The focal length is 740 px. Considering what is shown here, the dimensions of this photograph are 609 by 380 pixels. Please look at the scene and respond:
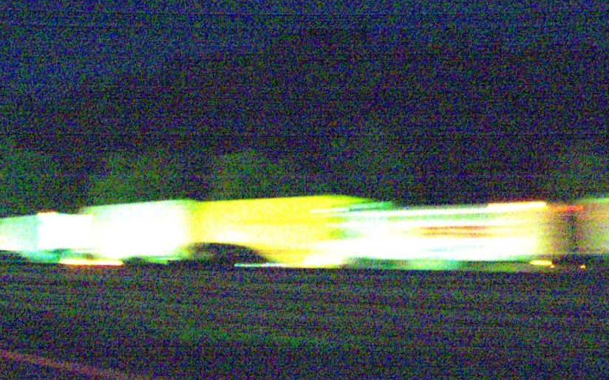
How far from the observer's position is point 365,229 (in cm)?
2243

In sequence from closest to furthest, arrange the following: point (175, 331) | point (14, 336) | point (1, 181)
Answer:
point (175, 331), point (14, 336), point (1, 181)

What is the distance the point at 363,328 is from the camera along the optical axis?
23.5 ft

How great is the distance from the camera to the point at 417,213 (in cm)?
2134

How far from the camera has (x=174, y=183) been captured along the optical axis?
52.3 m

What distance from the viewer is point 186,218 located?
34.5 metres

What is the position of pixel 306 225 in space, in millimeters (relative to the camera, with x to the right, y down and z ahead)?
(94, 1344, 28518)

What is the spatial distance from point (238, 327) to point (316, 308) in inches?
50.5

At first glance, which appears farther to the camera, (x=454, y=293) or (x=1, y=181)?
(x=1, y=181)

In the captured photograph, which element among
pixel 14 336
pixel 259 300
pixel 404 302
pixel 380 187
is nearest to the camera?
pixel 404 302

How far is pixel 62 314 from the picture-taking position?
12521 millimetres

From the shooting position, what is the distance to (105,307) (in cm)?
1105

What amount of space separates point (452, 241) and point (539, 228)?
7.69 ft

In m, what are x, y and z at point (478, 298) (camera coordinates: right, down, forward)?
(1.65, 1.00, 6.87)

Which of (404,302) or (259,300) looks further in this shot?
(259,300)

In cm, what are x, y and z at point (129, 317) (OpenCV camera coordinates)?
(-245, 175, 1035)

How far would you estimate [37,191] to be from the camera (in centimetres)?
6282

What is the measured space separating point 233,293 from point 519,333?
12.6ft

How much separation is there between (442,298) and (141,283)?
4851mm

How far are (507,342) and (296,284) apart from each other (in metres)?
2.64

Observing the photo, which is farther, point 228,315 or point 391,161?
point 391,161

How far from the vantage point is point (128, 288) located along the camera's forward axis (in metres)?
10.7

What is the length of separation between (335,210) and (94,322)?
11982 mm
